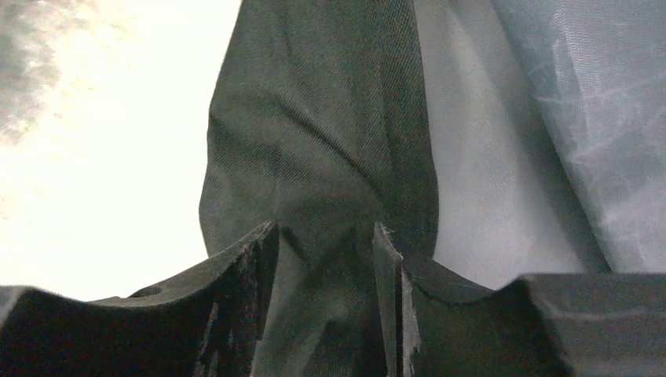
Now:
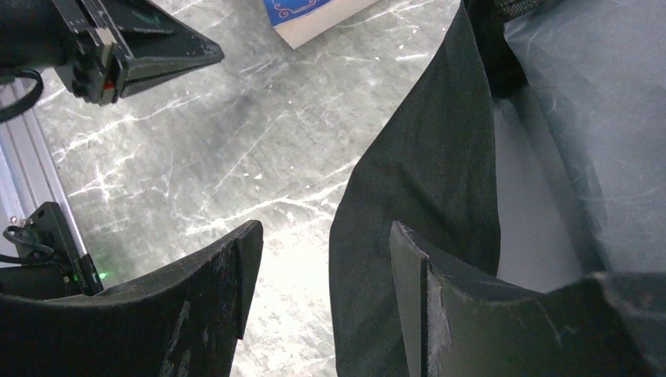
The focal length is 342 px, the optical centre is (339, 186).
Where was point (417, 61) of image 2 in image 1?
out of view
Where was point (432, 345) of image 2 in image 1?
on the gripper
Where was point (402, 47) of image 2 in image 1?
out of view
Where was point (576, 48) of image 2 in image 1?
out of view
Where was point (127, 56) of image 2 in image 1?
out of view
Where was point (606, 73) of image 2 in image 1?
out of view
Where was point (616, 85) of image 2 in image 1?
out of view
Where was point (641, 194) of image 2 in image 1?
[643, 81]
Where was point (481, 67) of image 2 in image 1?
out of view
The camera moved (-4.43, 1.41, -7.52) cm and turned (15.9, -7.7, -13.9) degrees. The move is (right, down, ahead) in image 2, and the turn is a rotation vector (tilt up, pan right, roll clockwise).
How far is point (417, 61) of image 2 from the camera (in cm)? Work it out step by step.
In image 1: out of view, so can't triangulate
Depth ≈ 26.9 cm
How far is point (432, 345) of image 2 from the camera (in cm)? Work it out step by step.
In image 1: it moves with the camera, so can't triangulate
Depth ≈ 8.2 cm
